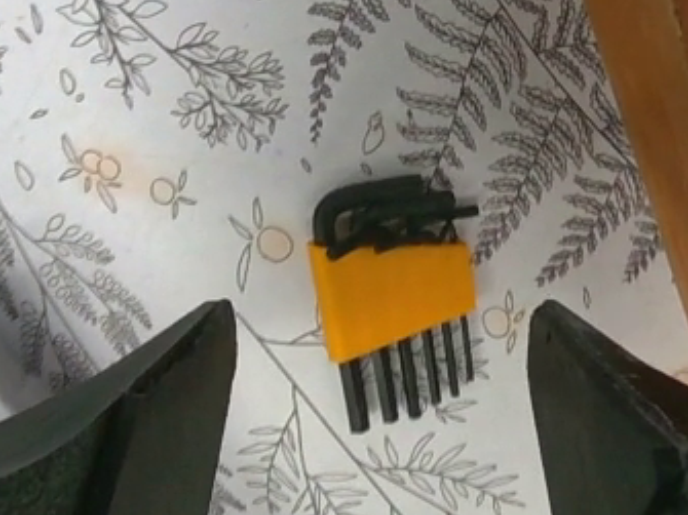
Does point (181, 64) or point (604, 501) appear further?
point (181, 64)

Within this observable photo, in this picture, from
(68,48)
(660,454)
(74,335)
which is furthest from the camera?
(74,335)

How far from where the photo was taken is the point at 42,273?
0.615ft

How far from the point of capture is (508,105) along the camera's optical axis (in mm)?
174

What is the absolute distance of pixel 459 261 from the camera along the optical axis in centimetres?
18.3

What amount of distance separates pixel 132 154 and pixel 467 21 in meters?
0.078

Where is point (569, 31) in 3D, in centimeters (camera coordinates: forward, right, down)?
(16.8, 4.9, -4.9)

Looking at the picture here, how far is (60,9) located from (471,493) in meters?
0.151

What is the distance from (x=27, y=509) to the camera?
0.067 metres

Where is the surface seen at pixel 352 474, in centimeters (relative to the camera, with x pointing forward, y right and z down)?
(20.6, 0.2, 5.5)

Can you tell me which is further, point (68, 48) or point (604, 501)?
point (68, 48)

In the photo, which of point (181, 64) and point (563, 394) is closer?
point (563, 394)

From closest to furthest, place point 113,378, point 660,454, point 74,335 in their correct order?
point 660,454 < point 113,378 < point 74,335

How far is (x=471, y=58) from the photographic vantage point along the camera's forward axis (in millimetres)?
170

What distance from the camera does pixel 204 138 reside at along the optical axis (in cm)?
17.7

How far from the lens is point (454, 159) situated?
0.178 m

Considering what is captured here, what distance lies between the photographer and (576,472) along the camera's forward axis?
11.2cm

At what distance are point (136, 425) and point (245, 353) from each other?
0.102 m

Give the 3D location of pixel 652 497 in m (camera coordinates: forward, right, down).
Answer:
(0.080, 0.031, 0.024)

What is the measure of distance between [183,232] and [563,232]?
8.7 centimetres

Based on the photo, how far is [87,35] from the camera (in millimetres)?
169

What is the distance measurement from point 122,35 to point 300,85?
3.9 centimetres

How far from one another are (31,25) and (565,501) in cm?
13.9
